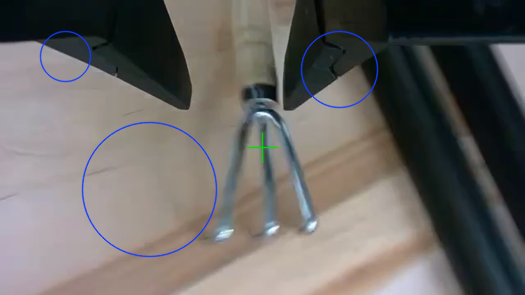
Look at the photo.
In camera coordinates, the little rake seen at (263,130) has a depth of 13.8 cm.
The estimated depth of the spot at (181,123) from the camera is 13.2 cm.
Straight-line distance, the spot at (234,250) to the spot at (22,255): 8.7 cm.
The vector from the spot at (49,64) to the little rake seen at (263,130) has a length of 10.4 cm.
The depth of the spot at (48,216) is 11.2 cm.
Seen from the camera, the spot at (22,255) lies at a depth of 10.7 cm.
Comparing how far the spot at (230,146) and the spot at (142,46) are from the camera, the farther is the spot at (230,146).
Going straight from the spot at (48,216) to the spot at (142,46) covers 9.1 cm.
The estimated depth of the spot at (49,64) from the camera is 12.1 cm.
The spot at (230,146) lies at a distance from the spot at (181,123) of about 2.7 cm.
